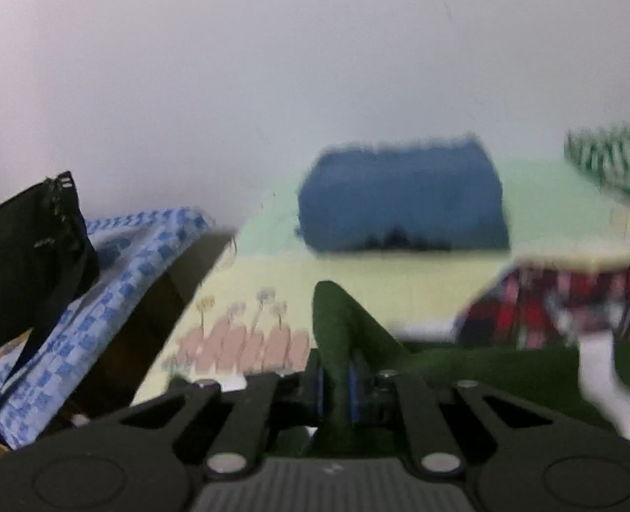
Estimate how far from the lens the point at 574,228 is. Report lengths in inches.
12.3 inches

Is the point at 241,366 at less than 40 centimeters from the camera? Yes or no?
yes

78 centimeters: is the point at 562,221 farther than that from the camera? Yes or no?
no

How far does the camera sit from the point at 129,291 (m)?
0.390 meters

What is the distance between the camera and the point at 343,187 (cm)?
32.1 centimeters

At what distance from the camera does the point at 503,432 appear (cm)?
5.9 centimeters

